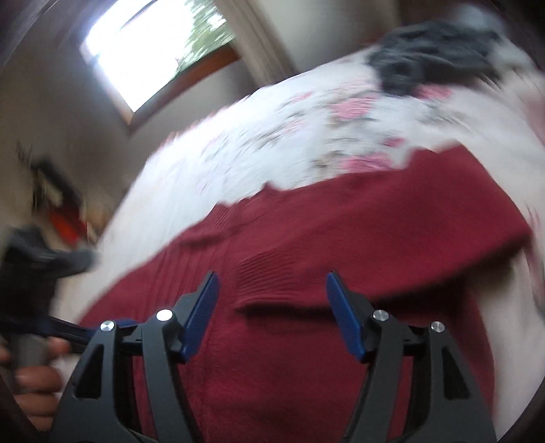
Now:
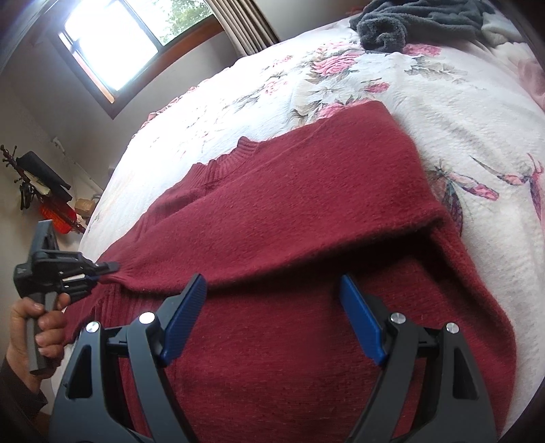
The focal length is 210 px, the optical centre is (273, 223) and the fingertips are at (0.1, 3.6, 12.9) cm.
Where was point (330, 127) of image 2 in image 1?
[351, 184]
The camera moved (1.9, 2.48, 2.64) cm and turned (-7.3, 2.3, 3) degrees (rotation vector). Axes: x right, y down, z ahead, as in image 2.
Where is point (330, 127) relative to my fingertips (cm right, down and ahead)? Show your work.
In image 1: (351, 184)
Lens distortion: too large to triangulate
Depth ≈ 19.5 cm
Right of the camera ≈ 5.9 cm
Down from the camera ≈ -9.9 cm
From the fingertips = (right, down, depth) - fingertips = (5.9, -9.9, 19.5) - (0.1, 3.6, 12.9) = (5.8, -13.5, 6.6) cm
Between the fingers? no
